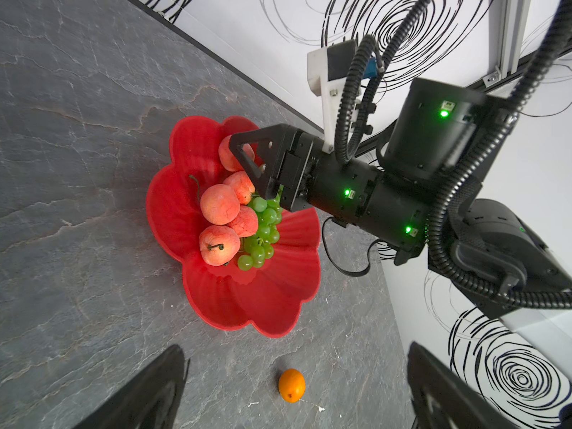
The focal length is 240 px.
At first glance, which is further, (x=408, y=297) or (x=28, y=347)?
(x=408, y=297)

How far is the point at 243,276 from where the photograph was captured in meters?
0.311

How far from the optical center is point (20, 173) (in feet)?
0.613

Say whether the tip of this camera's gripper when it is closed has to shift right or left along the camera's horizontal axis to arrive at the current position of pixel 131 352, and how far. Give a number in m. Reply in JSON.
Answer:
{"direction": "left", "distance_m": 0.132}

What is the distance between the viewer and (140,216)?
0.240m

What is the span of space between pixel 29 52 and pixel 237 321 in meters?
0.280

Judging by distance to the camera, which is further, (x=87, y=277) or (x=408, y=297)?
(x=408, y=297)

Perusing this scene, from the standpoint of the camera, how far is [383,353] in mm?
552

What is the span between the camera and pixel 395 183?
0.198 m

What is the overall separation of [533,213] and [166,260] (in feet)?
2.560

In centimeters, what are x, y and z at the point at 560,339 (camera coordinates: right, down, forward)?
(19.9, 8.5, 16.4)

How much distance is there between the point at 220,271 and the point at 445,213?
0.772 ft

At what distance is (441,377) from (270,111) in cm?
47.1

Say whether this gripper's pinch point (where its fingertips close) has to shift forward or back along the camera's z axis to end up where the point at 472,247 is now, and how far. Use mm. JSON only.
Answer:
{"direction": "forward", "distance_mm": 65}

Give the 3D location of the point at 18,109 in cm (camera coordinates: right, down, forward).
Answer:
(-20.7, -7.7, 19.7)

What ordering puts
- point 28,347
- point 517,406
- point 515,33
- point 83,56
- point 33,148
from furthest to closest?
point 517,406
point 515,33
point 83,56
point 33,148
point 28,347

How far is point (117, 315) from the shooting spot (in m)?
0.205

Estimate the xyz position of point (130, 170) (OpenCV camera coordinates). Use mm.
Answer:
(-153, -40, 245)

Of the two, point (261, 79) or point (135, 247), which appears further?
point (261, 79)

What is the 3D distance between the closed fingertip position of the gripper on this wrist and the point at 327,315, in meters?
0.360

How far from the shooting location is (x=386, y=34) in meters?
0.463

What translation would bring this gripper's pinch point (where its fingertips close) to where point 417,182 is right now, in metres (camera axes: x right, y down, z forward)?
(0.095, -0.074, 0.083)

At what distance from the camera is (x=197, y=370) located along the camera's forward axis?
0.239 metres

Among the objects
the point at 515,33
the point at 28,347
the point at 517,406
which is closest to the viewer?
the point at 28,347

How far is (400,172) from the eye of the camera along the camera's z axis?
0.180 metres

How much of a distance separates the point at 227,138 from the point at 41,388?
0.253m

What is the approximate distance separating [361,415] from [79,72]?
0.597 metres
